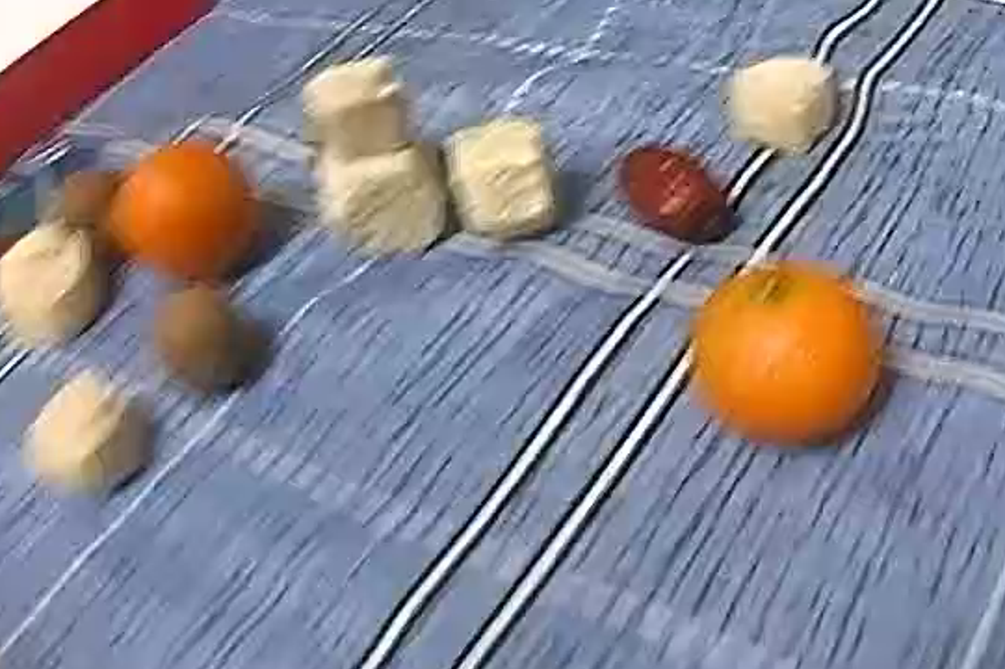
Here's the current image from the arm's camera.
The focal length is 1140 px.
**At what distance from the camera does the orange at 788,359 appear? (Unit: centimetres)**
About 18.9 centimetres from the camera.

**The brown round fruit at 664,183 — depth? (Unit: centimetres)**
Roughly 24.1 centimetres from the viewpoint.

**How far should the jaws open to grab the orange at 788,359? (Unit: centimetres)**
My estimate is 3.3 centimetres.

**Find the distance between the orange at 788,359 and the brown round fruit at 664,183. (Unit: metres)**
roughly 0.069 metres

